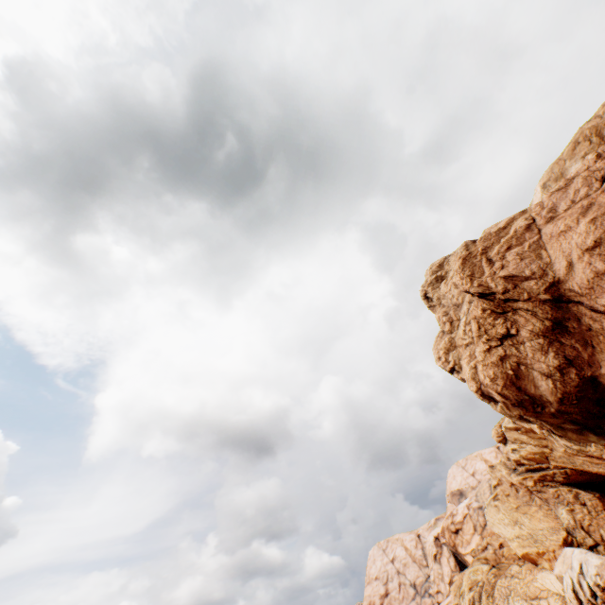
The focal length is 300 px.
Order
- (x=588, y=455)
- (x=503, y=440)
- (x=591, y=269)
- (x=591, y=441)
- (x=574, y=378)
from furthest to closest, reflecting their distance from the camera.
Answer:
(x=503, y=440) > (x=588, y=455) > (x=591, y=441) > (x=574, y=378) > (x=591, y=269)

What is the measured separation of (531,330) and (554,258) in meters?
4.09

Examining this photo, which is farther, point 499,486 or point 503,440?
point 499,486

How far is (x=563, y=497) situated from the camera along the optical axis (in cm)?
4688

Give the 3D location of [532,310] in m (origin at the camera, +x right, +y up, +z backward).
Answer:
(13.13, -0.46, -17.25)

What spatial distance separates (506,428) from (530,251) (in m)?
46.8

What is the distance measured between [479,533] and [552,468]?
37.4 m

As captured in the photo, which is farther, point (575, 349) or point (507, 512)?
point (507, 512)

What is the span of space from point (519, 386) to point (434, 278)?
18.1 meters

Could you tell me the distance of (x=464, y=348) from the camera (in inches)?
878

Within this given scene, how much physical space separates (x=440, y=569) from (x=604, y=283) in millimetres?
96738

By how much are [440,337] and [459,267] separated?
8.13 m

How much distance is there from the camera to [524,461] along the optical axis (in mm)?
50438

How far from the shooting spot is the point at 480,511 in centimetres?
7400

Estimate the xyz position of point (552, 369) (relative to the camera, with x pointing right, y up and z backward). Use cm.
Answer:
(1352, -360, -1636)

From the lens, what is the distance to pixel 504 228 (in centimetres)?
1977

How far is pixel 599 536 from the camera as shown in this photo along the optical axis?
44438 millimetres

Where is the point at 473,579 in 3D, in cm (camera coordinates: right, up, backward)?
(3339, -5410, -5919)

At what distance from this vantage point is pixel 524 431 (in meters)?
47.7

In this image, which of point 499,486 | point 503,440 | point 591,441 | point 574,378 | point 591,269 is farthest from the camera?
point 499,486

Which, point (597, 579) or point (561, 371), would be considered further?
point (597, 579)

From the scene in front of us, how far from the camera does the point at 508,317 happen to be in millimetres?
18500

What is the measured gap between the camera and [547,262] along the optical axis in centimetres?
1645
